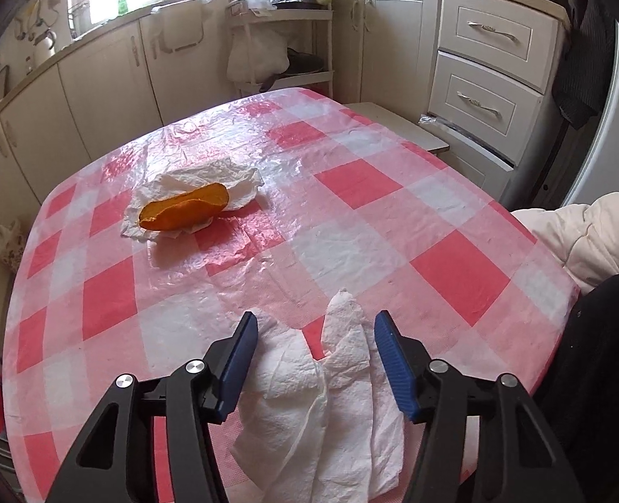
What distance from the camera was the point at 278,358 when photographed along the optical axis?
0.101 m

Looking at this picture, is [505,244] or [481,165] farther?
[481,165]

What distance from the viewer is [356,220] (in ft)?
0.574

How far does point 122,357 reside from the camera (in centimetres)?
11.2

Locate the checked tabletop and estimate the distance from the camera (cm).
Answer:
(358,182), 20.4 cm

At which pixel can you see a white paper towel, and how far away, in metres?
[321,418], 0.086 metres

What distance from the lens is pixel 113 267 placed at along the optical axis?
0.511 ft

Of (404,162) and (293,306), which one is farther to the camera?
(404,162)

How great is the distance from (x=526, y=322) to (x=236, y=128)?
0.353m

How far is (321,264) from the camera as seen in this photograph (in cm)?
15.2

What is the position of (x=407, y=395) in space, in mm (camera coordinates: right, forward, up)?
(31, 68, -46)

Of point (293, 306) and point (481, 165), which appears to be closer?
point (293, 306)

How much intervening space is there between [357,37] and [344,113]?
29.58 inches

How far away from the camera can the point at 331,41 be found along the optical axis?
0.758 m

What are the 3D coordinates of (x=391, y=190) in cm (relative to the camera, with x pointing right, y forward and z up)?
(6.6, 19.6, 5.0)

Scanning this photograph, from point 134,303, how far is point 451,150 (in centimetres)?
79.2

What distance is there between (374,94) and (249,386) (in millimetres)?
1008

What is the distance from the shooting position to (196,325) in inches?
5.05

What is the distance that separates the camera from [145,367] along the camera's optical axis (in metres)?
0.110
